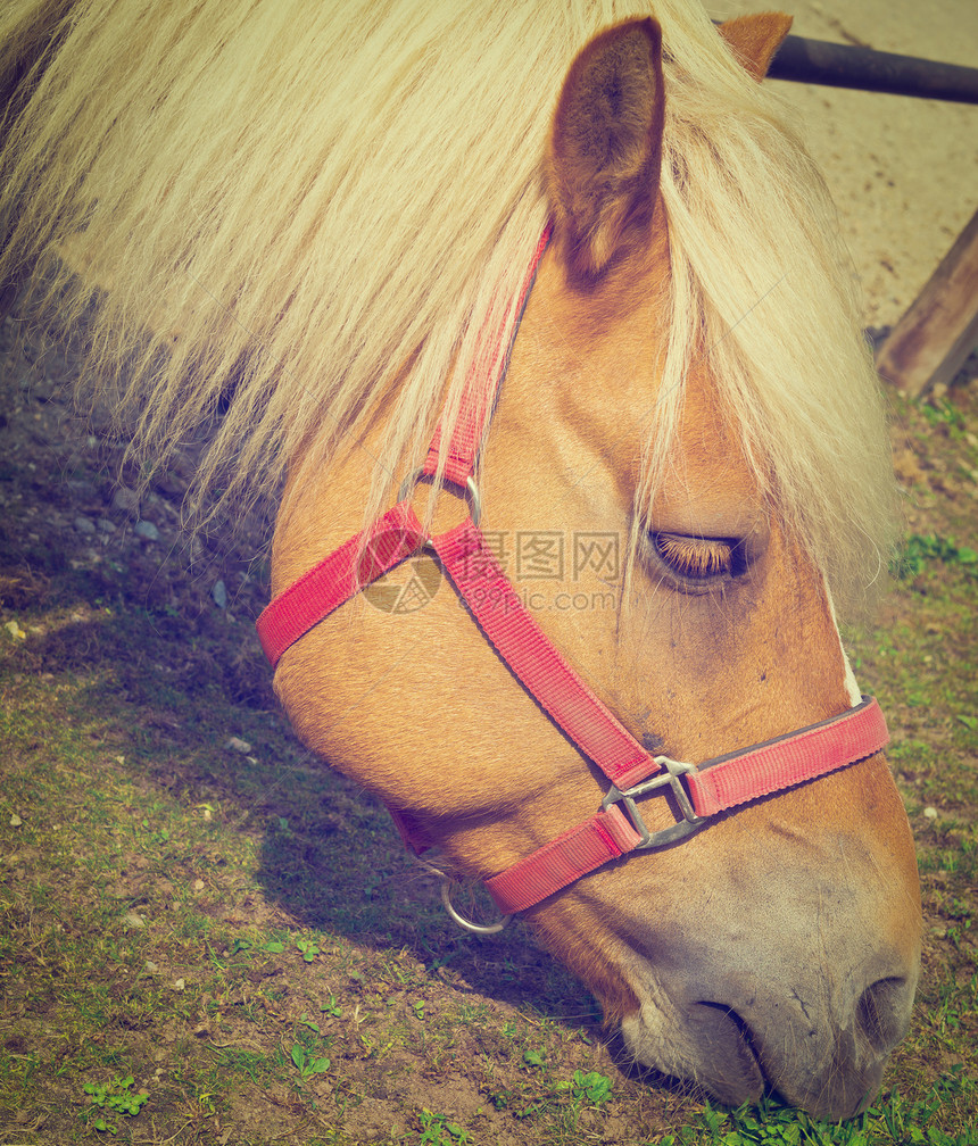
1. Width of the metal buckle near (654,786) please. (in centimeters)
About 5.4 centimetres
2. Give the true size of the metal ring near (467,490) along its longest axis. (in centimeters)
About 4.4 centimetres
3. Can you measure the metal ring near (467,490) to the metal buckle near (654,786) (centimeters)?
About 18.8 centimetres
